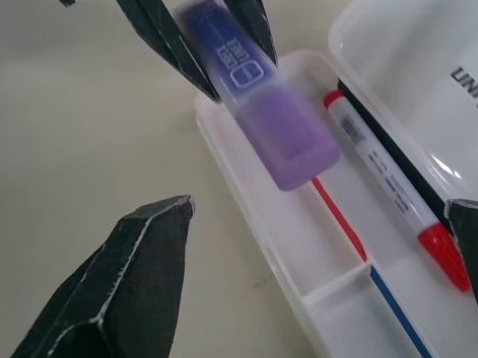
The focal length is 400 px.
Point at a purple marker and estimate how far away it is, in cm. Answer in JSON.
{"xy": [291, 140], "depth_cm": 14.6}
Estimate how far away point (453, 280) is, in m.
0.188
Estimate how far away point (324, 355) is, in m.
0.172
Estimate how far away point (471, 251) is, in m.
0.092
